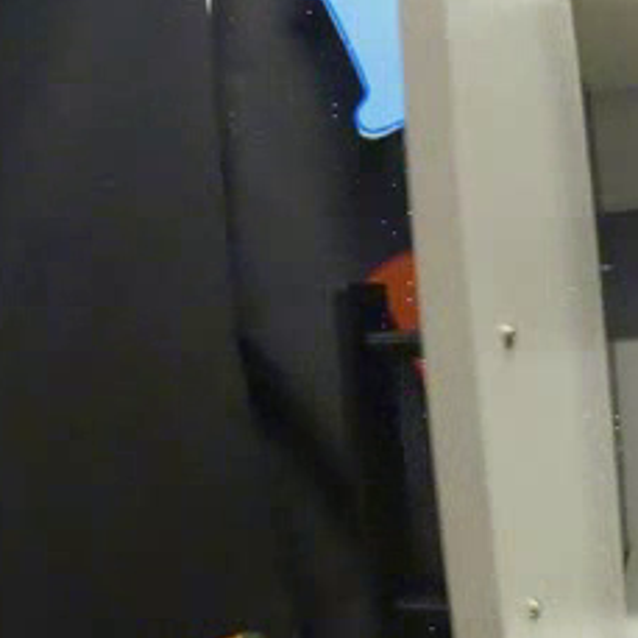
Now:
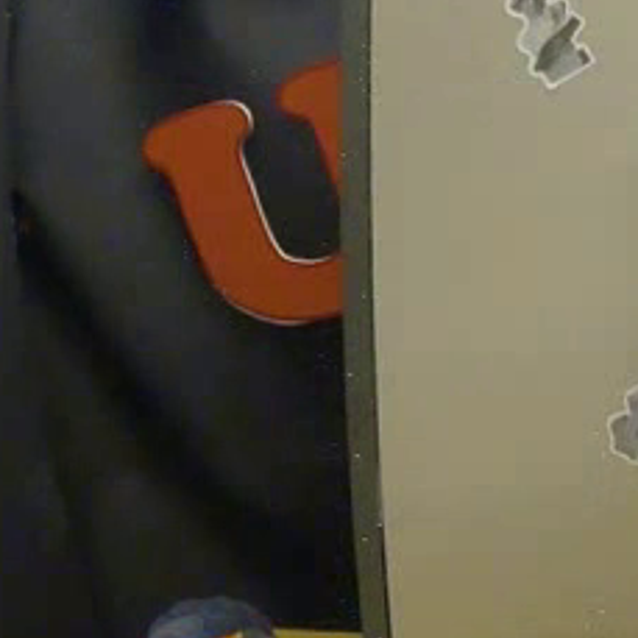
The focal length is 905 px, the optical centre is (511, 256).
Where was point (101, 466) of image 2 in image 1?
[346, 596]
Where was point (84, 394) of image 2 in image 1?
[327, 527]
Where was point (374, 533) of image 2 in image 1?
out of view
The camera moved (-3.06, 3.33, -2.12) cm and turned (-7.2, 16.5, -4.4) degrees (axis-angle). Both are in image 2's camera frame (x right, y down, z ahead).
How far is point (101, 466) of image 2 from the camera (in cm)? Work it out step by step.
In image 1: (346, 596)
Lens distortion: too large to triangulate
Depth ≈ 109.9 cm
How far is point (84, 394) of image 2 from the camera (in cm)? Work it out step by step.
In image 1: (327, 527)
Lens distortion: too large to triangulate
Depth ≈ 108.0 cm
